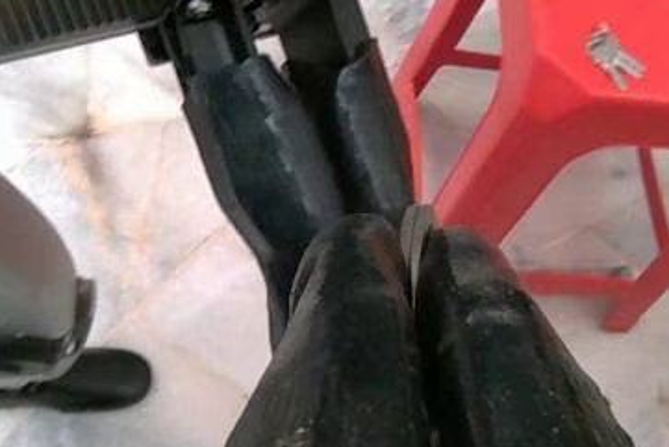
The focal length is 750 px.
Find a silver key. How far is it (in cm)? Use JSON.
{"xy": [603, 47], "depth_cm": 57.1}
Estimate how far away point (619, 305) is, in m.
0.844
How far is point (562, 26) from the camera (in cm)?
58.0
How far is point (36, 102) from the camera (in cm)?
90.7
